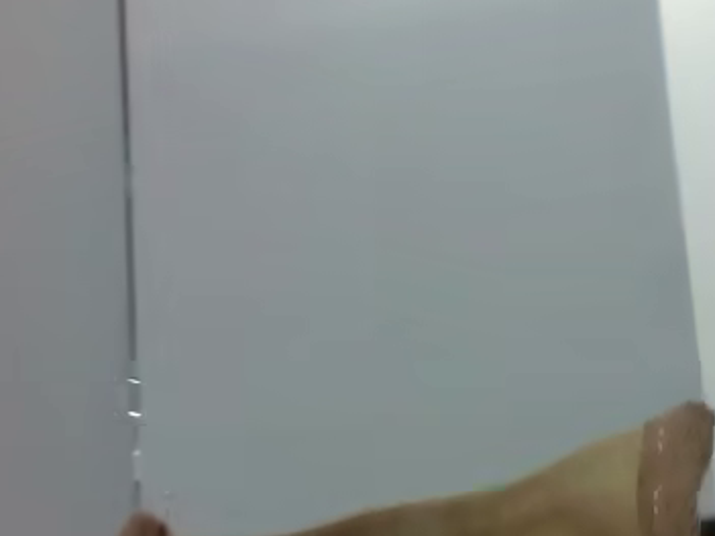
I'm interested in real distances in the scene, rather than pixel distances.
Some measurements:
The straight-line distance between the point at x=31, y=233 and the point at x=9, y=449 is 144 millimeters.
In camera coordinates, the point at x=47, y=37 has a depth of 858 millimeters.
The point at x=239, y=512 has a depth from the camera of 867 millimeters.
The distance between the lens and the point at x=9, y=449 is 749 millimeters.
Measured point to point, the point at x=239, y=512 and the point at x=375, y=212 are 233 millimeters apart.
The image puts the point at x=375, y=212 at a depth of 881 millimeters.
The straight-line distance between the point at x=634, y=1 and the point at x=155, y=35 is 360 millimeters.
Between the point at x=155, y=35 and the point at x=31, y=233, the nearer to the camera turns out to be the point at x=31, y=233.
